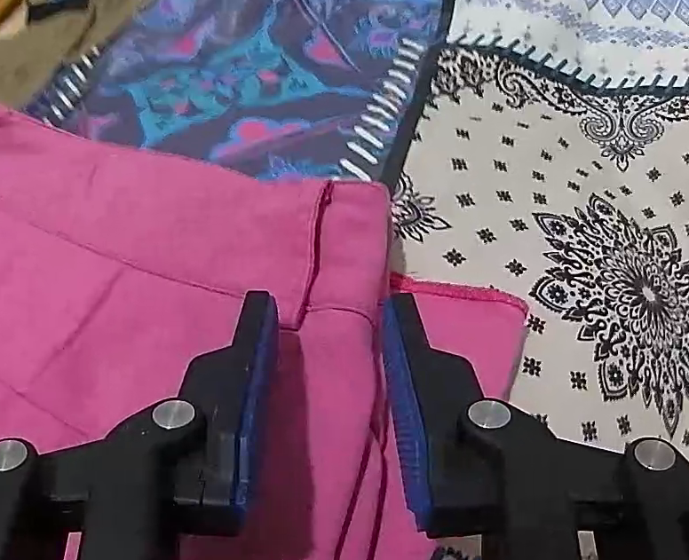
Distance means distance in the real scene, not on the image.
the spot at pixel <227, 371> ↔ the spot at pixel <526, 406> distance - 0.096 meters
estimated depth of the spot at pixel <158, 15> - 0.302 meters
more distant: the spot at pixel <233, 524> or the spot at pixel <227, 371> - the spot at pixel <227, 371>
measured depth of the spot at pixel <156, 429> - 0.075 meters
